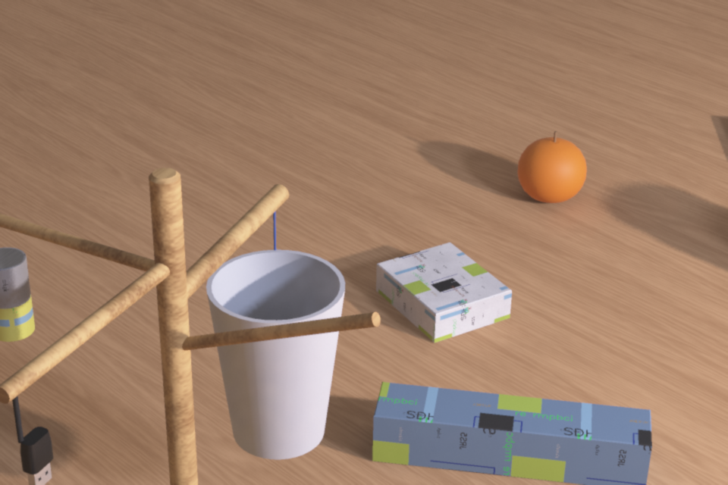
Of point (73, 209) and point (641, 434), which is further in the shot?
point (73, 209)

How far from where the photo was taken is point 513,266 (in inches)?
46.61

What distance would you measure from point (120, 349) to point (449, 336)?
25.7cm

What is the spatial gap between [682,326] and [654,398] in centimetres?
10.5

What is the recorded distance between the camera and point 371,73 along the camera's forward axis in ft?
5.066

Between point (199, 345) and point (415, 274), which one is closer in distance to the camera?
point (199, 345)

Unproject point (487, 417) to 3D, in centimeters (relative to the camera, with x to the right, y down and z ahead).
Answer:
(8.4, 11.9, 93.4)

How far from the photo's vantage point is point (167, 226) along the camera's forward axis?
2.343 ft

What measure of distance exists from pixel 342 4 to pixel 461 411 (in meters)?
0.902

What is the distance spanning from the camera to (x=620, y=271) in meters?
1.179

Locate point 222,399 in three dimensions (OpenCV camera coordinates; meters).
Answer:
(-0.104, 0.116, 1.012)

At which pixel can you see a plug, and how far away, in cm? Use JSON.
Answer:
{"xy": [37, 455], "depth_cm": 65.3}

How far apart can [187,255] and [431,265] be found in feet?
0.713

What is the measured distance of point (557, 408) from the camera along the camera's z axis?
0.943 metres

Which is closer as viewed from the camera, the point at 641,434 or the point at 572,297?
the point at 641,434

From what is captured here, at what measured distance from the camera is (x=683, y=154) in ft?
4.518

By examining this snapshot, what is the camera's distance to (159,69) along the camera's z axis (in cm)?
154.4

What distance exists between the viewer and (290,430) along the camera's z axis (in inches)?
32.43
